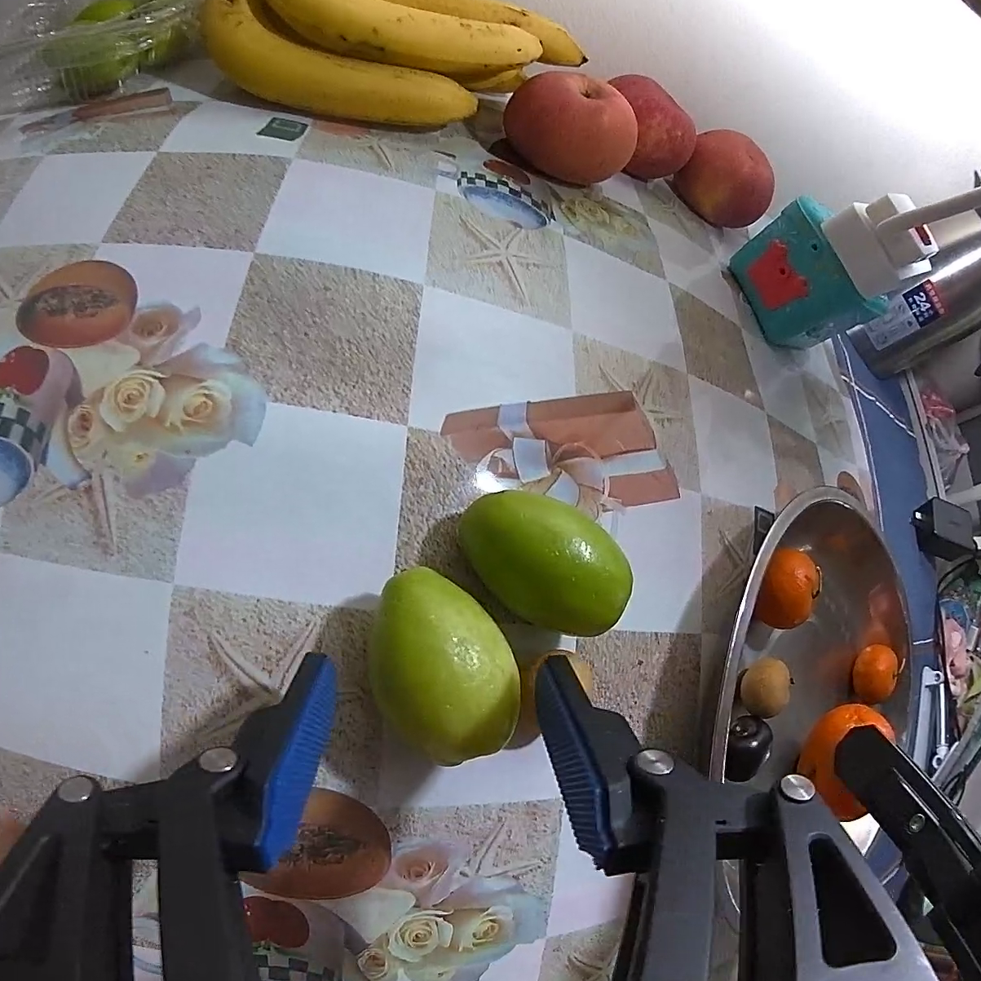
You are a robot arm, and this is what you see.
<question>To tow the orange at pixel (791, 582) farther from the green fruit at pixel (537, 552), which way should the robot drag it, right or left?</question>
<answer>right</answer>
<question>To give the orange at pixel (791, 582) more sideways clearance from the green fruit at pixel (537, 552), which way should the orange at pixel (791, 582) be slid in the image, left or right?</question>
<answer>right</answer>
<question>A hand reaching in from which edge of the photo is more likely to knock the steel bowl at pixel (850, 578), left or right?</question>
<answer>right</answer>
